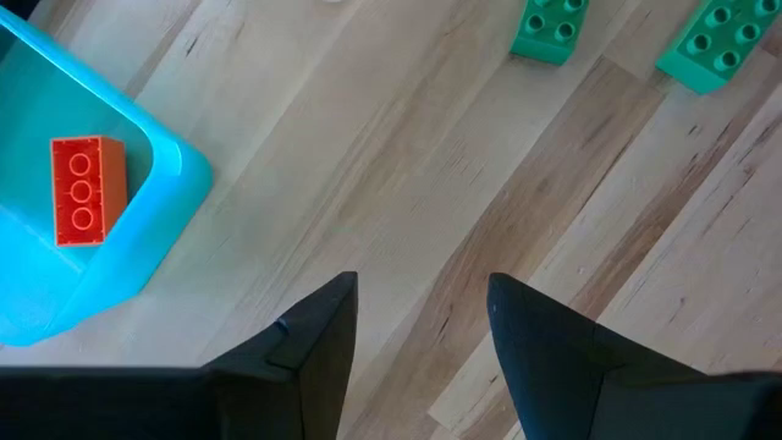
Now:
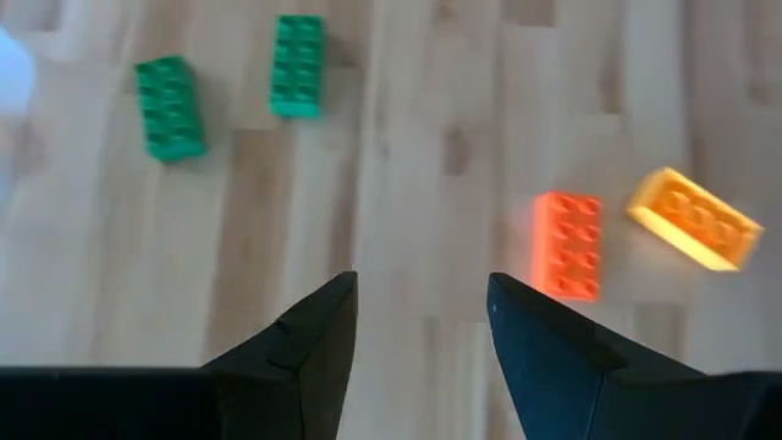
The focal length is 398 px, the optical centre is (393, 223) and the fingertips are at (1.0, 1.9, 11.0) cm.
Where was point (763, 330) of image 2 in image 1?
out of view
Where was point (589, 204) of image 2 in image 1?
out of view
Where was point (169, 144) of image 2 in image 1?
[543, 38]
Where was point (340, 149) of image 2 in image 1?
[700, 143]
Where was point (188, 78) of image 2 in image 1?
out of view
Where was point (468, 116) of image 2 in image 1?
out of view
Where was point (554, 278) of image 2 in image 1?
out of view
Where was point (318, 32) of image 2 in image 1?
out of view
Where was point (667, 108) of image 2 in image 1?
out of view
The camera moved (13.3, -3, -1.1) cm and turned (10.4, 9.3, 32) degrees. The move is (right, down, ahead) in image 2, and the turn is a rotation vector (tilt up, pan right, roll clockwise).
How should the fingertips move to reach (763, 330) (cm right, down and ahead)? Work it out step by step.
Match in image 1: out of view, so can't triangulate
Depth by eye ≈ 24.8 cm
Right of the camera ≈ 23.4 cm
Down from the camera ≈ 6.7 cm
Offset = (right, down, depth) − fingertips = (23.4, 6.7, 24.8) − (1.0, 1.9, 11.0) = (22.4, 4.8, 13.8) cm
Would the fingertips close on that exact spot? no
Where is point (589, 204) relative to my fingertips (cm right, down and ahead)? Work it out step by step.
Match in image 1: out of view, so can't triangulate
Depth by eye ≈ 24.1 cm
Right of the camera = (x − centre x) × depth ÷ focal length = (589 − 393) × 24.1 ÷ 398 = 11.9 cm
Down from the camera = (y − centre y) × depth ÷ focal length = (204 − 223) × 24.1 ÷ 398 = -1.2 cm
Offset = (right, down, depth) − fingertips = (11.9, -1.2, 24.1) − (1.0, 1.9, 11.0) = (10.9, -3.1, 13.1) cm
Would the fingertips close on that exact spot? no
